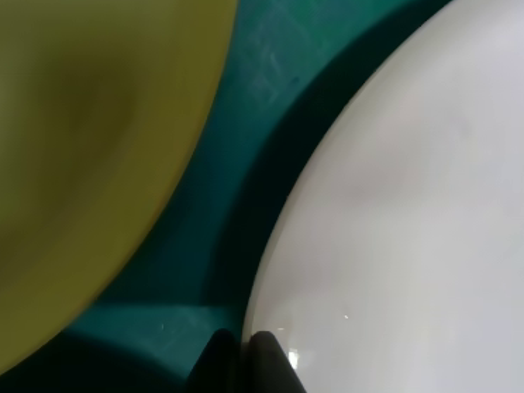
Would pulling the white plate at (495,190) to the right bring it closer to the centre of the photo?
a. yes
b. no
b

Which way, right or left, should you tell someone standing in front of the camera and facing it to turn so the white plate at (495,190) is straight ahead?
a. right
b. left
b

